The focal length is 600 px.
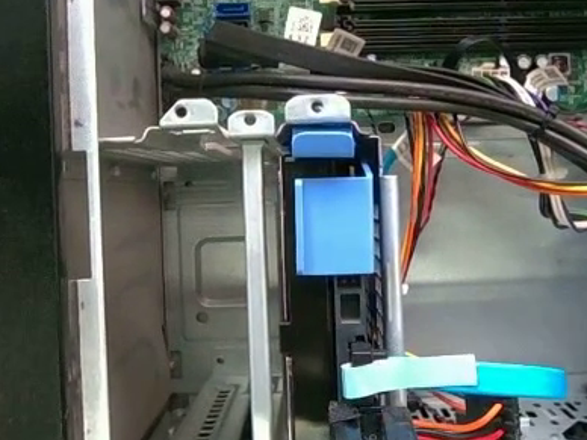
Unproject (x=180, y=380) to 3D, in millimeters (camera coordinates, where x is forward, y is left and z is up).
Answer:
(320, 58, -83)

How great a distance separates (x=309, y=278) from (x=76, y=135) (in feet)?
0.23

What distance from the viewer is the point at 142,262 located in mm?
282

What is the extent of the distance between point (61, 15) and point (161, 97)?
14.7cm

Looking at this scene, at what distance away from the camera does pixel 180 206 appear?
1.046 ft

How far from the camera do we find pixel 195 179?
317mm

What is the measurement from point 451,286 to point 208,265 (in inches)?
5.11

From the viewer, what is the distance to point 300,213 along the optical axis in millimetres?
160

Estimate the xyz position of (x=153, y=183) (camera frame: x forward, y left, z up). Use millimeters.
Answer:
(304, 70, 18)

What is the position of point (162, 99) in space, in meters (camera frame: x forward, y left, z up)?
(0.295, 0.064, 0.059)

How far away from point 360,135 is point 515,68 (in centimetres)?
15.4

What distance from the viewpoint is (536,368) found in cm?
16.2

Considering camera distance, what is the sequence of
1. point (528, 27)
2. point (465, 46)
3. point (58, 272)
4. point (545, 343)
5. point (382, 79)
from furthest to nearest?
point (545, 343) → point (528, 27) → point (465, 46) → point (382, 79) → point (58, 272)

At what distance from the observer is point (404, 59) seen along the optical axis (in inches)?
11.62

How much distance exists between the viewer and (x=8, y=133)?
146mm

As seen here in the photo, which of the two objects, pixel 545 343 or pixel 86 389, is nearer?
pixel 86 389

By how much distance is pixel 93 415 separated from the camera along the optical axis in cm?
15.6

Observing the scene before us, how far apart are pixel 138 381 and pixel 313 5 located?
19.5cm

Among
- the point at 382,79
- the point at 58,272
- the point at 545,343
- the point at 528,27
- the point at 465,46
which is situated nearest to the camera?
the point at 58,272

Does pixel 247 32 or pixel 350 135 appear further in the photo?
pixel 247 32

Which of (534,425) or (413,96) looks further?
(534,425)

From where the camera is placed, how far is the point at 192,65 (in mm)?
300

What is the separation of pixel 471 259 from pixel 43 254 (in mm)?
230
